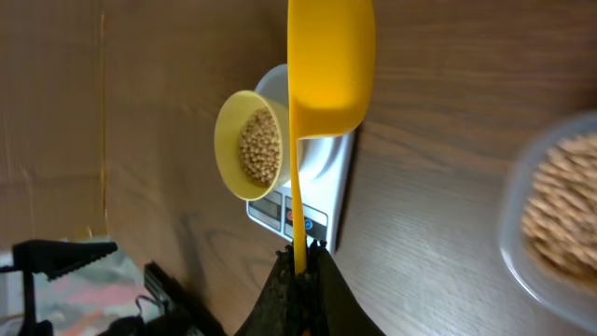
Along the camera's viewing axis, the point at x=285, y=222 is 389 mm out.
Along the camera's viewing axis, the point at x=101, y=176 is 942 mm out.
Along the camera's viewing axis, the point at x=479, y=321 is 263 mm out.
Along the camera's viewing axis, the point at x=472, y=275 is 264 mm out.
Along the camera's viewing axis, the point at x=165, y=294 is 636 mm out.
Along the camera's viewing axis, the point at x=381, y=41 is 302 mm out.
